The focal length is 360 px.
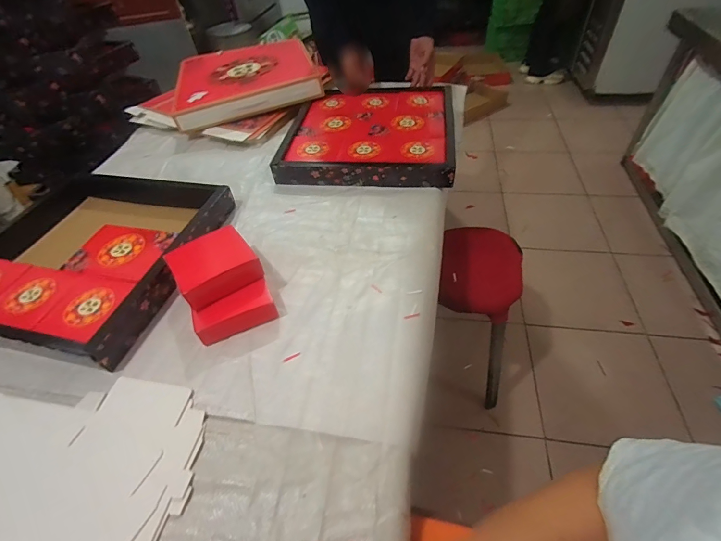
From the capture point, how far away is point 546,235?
5.159ft

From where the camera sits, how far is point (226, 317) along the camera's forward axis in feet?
1.97

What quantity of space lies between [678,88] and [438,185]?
1247mm

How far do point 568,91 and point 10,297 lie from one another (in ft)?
9.15

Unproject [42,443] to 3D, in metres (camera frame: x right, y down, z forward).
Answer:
(-0.443, 0.241, 0.505)

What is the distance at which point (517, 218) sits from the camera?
1.65m

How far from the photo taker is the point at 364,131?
95.0 cm

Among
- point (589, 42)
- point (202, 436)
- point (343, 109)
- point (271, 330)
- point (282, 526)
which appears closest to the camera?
point (282, 526)

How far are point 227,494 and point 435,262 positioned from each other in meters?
0.50

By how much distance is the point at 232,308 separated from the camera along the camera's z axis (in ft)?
1.99

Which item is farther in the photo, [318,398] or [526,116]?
[526,116]

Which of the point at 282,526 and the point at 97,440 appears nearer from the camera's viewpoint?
the point at 282,526

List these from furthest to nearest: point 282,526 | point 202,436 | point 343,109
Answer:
point 343,109, point 202,436, point 282,526

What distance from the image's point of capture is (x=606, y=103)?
1948mm

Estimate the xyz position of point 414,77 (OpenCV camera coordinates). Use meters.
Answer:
(0.162, -0.577, 1.084)

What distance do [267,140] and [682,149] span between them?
4.754 feet

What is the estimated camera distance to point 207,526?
431mm

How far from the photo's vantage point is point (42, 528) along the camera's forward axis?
0.44 m

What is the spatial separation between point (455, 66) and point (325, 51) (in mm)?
1594

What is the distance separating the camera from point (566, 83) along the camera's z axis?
235.4cm

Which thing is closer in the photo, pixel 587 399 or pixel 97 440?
pixel 97 440

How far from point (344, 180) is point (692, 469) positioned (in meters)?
0.76

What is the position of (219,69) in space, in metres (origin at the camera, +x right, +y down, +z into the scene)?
(-0.455, -0.648, 1.168)
